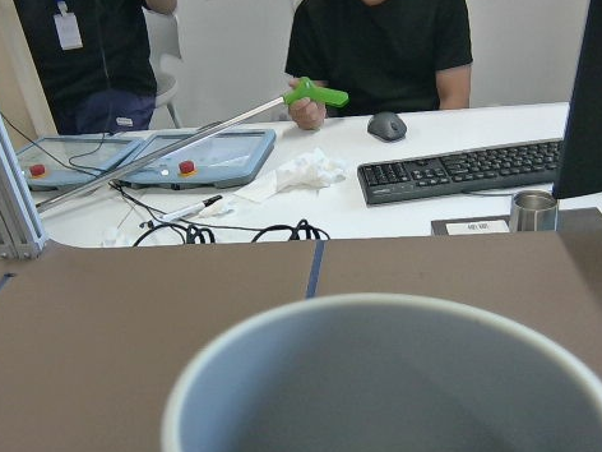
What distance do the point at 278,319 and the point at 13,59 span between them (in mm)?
1415

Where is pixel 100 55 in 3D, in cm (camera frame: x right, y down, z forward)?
(-55.2, -46.8, 162.5)

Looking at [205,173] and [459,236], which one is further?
[205,173]

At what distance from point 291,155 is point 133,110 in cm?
66.7

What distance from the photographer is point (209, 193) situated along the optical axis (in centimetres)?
111.7

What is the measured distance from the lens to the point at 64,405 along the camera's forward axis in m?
0.560

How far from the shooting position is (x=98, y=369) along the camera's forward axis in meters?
0.598

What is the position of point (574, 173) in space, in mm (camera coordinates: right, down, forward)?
(322, -62, 688)

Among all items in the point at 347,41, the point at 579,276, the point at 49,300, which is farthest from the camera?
the point at 347,41

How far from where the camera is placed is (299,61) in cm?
158.4

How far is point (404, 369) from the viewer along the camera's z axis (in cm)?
15.1

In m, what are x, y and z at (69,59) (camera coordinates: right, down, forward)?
(-0.632, -0.455, 1.616)

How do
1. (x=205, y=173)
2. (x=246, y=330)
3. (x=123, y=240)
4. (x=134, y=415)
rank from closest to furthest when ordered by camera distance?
(x=246, y=330) → (x=134, y=415) → (x=123, y=240) → (x=205, y=173)

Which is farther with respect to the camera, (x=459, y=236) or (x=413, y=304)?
(x=459, y=236)

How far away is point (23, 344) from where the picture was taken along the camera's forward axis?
645 millimetres

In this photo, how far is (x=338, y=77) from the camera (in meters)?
1.533

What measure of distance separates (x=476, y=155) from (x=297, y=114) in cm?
41.2

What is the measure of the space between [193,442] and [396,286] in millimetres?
547

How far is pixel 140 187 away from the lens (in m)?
1.171

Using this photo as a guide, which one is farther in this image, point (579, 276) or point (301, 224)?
point (301, 224)

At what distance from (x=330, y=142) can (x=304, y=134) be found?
0.082m

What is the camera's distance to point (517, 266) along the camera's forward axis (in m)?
0.656

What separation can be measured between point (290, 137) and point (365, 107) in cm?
31.6
